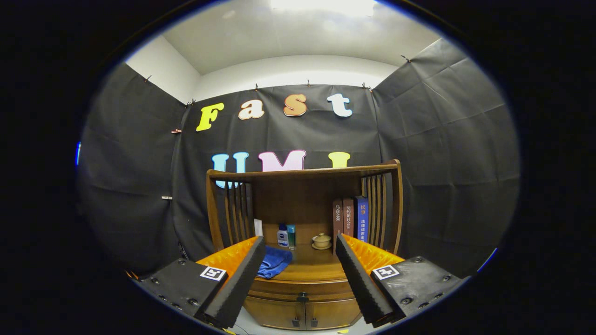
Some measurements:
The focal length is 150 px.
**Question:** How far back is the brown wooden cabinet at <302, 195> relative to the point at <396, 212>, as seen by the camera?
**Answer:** Just about 36.4 cm.

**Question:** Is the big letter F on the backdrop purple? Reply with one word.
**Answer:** Yellow

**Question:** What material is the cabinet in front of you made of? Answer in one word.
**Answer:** Wood

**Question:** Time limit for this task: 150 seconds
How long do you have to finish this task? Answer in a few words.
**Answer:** 150 seconds

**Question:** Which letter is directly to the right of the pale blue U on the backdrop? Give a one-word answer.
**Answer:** M

